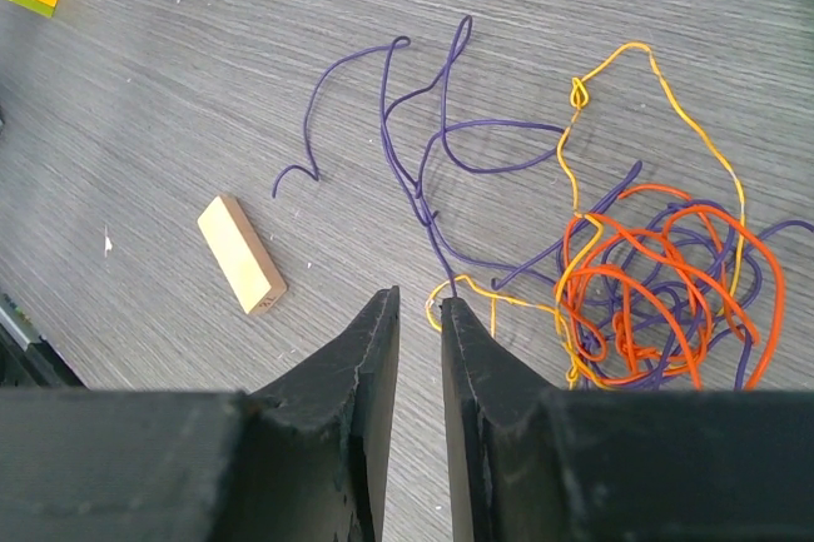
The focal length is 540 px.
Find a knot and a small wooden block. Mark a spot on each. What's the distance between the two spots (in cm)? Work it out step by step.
Knot: pixel (579, 97), depth ≈ 24.5 cm
Small wooden block: pixel (232, 238), depth ≈ 32.2 cm
Offset in the image plane ≈ 19.6 cm
Depth offset = 32.2 - 24.5 = 7.7 cm
Total distance = sqrt(offset in the image plane^2 + depth offset^2) = sqrt(19.6^2 + 7.7^2) = 21.1 cm
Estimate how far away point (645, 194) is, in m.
0.228
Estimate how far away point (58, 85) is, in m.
0.465
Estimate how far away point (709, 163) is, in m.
0.218
